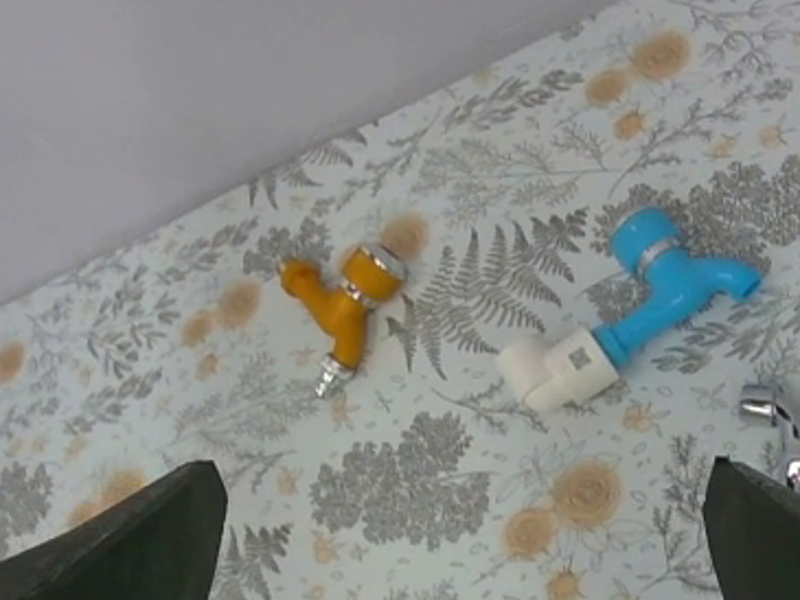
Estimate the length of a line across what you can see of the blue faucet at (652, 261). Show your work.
Actual size ~ 6.7 cm
Opposite edges: (628, 220), (685, 319)
Apparent size = sqrt((685 - 628)**2 + (319 - 220)**2) = 114 px
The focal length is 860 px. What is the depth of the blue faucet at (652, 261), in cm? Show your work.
Depth = focal length * actual size / apparent size = 860 * 6.7 / 114 = 50.5 cm
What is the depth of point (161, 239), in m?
0.73
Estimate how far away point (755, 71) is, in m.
0.54
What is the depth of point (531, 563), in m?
0.49
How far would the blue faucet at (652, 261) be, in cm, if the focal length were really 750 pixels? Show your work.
Depth = focal length * actual size / apparent size = 750 * 6.7 / 114 = 44.1 cm
